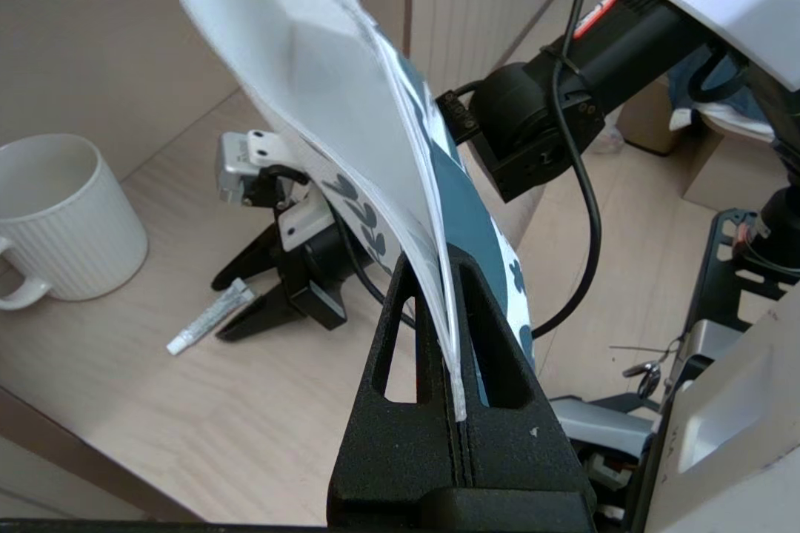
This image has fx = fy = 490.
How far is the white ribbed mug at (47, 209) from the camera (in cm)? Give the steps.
Real size ≈ 12.8 cm
Endpoints: (37, 136), (60, 299)
Size in the image = sqrt((60 - 37)^2 + (299 - 136)^2) = 165 px
Depth = focal length * real size / size in the image = 490 * 12.8 / 165 = 38.0 cm
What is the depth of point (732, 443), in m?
0.343
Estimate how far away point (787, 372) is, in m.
0.308
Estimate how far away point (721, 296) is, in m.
0.573
